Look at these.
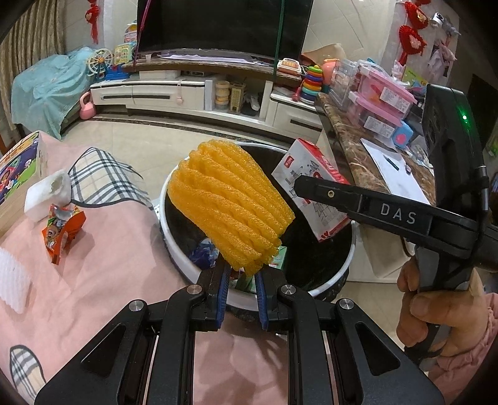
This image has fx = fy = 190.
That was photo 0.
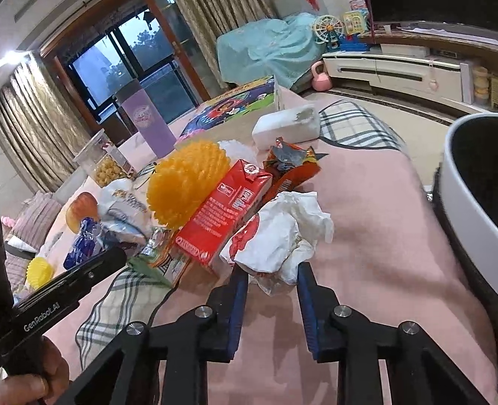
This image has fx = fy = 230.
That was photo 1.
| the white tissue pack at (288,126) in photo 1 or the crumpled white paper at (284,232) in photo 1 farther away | the white tissue pack |
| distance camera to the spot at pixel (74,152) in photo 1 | 207 cm |
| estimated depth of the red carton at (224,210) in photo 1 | 16 cm |
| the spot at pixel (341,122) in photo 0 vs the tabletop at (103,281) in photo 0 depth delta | 36 cm |
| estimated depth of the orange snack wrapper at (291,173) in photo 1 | 19 cm |
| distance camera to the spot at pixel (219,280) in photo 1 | 18 cm |
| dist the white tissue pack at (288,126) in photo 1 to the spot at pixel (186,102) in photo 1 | 402 cm |
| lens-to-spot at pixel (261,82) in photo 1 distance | 41 cm |
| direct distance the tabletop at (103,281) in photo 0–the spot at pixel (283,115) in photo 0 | 114 cm |
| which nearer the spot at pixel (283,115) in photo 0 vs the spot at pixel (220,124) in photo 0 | the spot at pixel (283,115) in photo 0 |
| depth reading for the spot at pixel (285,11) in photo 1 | 193 cm |
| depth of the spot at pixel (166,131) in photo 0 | 117 cm |
